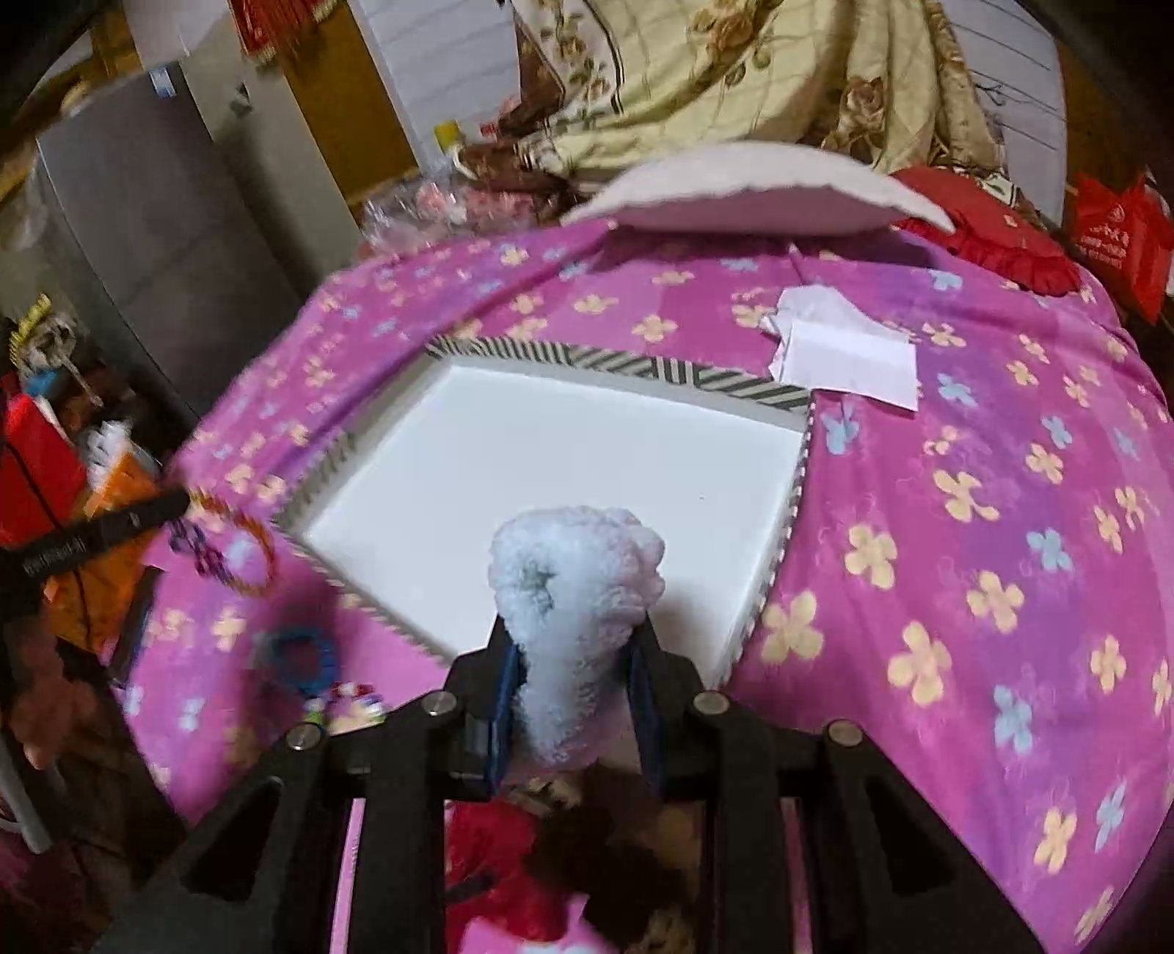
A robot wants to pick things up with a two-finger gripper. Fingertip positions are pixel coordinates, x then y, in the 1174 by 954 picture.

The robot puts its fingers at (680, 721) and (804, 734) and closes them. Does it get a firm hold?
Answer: No

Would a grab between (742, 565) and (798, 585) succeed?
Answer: Yes

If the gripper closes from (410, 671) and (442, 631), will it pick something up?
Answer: Yes

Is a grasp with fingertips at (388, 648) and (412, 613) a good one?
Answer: Yes

